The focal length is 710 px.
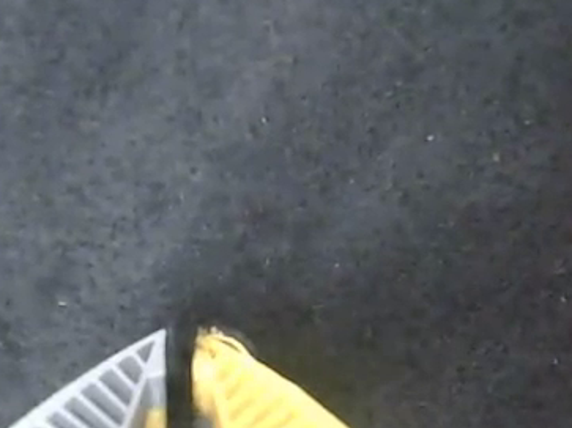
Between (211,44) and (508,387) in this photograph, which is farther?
(508,387)

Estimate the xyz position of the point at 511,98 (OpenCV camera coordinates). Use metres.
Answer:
(0.036, -0.019, 0.123)

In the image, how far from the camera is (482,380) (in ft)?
0.448

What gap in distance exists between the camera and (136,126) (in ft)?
0.385

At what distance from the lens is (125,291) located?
0.124m

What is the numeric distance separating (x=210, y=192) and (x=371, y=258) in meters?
0.031

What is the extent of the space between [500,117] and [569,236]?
0.025m

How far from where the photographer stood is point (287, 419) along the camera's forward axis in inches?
4.09

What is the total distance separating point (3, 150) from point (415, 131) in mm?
68

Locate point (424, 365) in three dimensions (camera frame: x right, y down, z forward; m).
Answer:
(0.025, 0.028, 0.135)

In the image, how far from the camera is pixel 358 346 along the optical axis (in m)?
0.132

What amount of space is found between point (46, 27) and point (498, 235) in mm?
83

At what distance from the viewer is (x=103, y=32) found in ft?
0.370

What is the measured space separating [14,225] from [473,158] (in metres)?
0.079

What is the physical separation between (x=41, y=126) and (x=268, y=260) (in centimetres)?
4.5

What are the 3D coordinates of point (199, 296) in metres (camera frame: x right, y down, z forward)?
(-0.015, 0.015, 0.126)

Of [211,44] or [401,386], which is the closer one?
[211,44]

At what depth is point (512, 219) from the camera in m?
0.129

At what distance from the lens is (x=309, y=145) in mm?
121

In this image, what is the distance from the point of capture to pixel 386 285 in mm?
129
